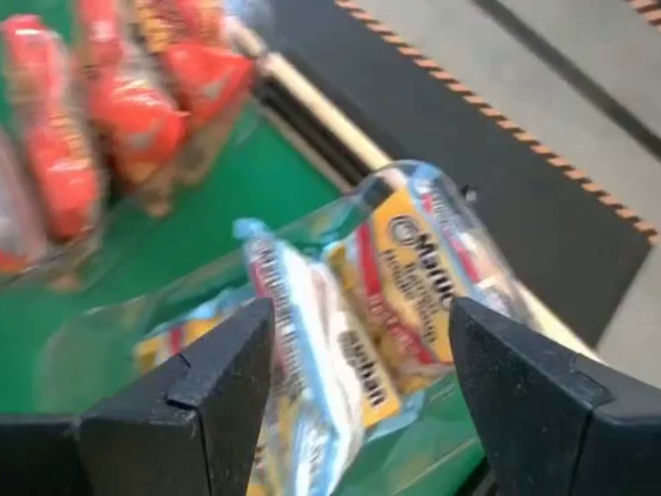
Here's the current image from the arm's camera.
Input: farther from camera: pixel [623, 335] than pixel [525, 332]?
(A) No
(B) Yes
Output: B
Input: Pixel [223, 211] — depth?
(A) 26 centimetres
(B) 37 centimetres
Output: B
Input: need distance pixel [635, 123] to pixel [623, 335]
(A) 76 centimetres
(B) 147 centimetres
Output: A
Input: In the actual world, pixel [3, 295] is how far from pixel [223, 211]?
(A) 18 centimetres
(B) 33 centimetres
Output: A
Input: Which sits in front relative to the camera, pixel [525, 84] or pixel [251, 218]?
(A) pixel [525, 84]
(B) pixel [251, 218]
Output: B
